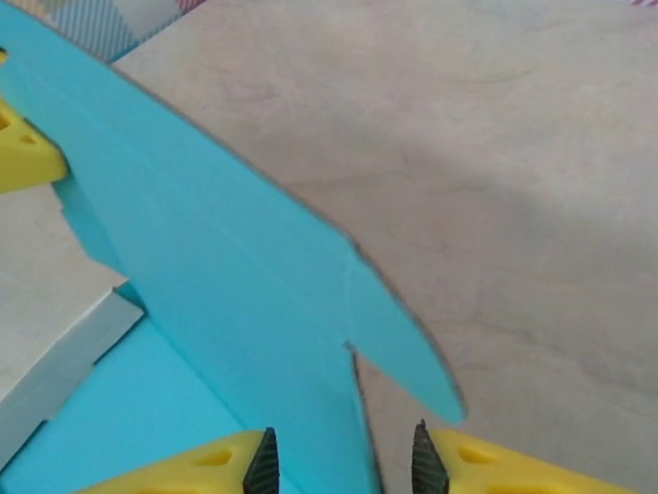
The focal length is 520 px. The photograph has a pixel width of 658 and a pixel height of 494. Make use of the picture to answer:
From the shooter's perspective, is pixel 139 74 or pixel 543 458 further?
pixel 139 74

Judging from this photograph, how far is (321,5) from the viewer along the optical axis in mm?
645

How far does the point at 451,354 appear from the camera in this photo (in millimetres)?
289

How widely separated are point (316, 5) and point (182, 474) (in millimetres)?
665

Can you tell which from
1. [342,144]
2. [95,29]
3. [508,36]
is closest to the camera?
[342,144]

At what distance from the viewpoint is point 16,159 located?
0.224 metres

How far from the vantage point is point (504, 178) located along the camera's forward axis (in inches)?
14.36

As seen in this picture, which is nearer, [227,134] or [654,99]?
[654,99]

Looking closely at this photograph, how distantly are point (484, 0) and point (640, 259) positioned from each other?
0.358 metres

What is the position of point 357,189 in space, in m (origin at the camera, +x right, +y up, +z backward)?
(0.022, 0.044, -0.404)

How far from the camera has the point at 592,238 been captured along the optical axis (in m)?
0.311

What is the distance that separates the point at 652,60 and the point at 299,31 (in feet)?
1.225

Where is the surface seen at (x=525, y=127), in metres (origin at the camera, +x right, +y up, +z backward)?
(0.149, 0.091, -0.393)

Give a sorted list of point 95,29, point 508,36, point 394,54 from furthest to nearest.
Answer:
point 95,29 → point 394,54 → point 508,36

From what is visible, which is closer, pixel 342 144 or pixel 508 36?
pixel 342 144

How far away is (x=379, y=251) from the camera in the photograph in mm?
355

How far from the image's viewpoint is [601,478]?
227 mm

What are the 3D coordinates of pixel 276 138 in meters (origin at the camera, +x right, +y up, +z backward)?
(-0.048, 0.101, -0.484)

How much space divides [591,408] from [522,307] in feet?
0.220

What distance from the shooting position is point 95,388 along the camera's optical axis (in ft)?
1.054

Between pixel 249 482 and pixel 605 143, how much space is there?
36.9 cm

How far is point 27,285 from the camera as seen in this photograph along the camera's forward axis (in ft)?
1.469

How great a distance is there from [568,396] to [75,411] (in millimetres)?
283
